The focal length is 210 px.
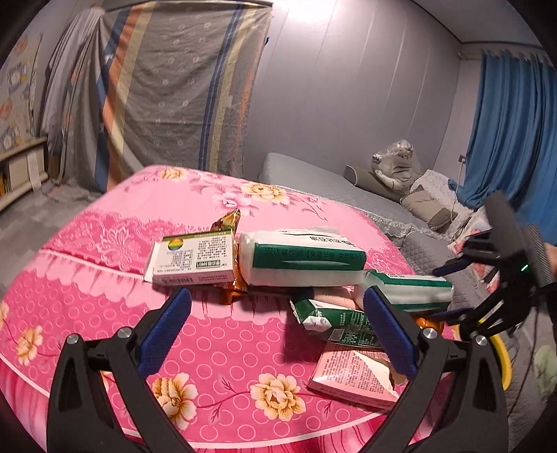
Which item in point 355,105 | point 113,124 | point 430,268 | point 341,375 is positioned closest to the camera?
point 341,375

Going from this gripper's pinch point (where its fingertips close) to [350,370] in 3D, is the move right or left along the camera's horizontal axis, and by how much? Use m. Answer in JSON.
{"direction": "right", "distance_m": 0.069}

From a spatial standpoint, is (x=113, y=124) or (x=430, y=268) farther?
(x=113, y=124)

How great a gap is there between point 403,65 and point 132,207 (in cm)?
258.6

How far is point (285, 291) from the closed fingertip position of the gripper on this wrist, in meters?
0.15

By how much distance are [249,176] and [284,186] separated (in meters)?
1.00

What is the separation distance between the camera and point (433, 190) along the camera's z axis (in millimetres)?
1656

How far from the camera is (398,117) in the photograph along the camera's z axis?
1.78 metres

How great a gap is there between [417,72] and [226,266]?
2.67 meters

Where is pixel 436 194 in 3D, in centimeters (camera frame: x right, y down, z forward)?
(149.4, -29.7, 160.6)

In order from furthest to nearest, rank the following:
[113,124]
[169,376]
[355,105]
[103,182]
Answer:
[355,105]
[103,182]
[113,124]
[169,376]

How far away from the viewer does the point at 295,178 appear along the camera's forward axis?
1312 mm

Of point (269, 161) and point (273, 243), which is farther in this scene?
point (269, 161)

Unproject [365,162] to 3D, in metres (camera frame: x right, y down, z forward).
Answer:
(0.896, -0.657, 2.022)

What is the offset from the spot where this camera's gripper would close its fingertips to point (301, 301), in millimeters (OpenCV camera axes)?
(26, 49, 96)

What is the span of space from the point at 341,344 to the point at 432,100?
2.77 meters

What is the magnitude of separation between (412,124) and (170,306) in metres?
2.59

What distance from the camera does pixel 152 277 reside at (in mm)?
218

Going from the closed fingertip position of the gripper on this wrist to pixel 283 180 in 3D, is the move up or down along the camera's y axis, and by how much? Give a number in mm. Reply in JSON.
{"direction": "up", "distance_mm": 296}

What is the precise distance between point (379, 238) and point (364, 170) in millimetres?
1618

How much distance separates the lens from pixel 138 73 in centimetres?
95.5

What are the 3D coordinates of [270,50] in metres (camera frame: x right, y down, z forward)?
(-0.070, -1.559, 1.416)

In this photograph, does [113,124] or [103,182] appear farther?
[103,182]

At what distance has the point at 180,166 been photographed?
1.34 m

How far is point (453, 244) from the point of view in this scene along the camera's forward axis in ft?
3.77

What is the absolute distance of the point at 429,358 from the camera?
0.156 feet

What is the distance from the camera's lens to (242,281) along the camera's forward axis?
0.808ft
